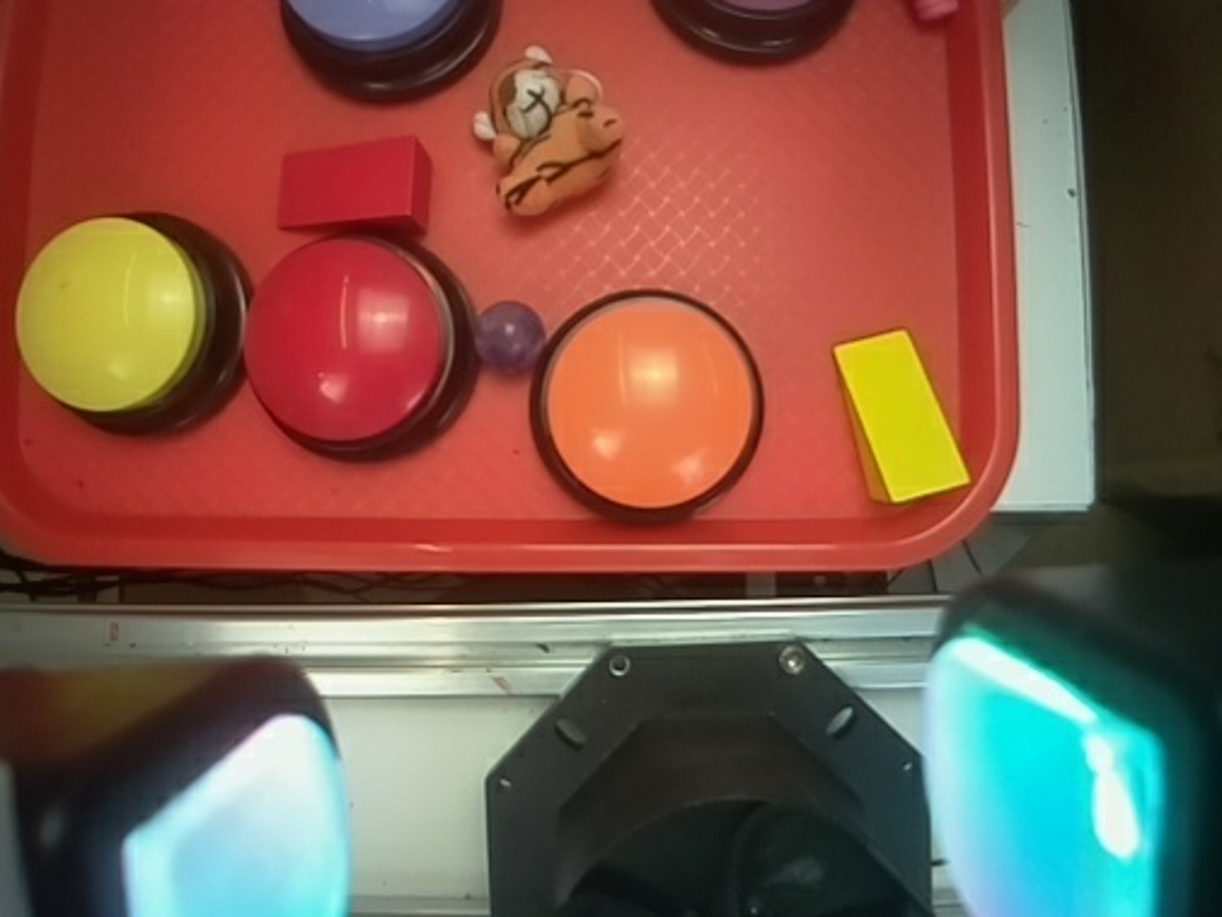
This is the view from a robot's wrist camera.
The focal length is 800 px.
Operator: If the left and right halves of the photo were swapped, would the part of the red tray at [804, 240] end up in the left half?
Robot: yes
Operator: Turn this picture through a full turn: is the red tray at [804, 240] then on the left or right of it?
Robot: right
